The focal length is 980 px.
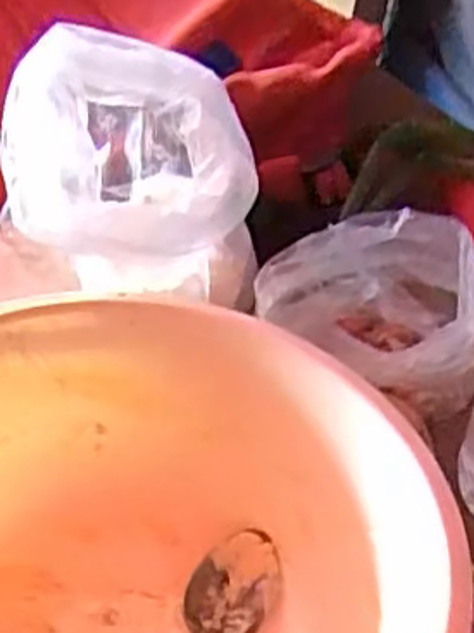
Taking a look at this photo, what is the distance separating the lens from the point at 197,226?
458mm

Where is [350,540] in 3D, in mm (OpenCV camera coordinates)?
(49, 95, 412)

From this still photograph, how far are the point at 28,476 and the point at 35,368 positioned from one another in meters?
0.054

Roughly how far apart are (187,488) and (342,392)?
9.3 centimetres

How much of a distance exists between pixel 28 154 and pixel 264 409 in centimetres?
16.4

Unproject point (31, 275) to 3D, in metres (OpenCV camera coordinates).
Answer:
(-0.110, -0.021, 0.532)

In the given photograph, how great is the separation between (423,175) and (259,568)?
1.072ft

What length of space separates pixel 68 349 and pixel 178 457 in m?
0.070

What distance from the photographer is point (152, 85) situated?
1.686 ft

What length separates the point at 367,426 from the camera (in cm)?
39.8

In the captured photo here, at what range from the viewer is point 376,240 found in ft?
1.643

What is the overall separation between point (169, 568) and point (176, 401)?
0.260ft

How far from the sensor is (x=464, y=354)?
490 millimetres

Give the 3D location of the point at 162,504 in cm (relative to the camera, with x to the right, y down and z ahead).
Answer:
(-3.4, 8.7, 44.7)

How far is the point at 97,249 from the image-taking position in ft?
1.513

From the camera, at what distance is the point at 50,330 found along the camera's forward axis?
41.6cm

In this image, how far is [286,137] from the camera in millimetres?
688

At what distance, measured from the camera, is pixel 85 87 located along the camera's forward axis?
515mm
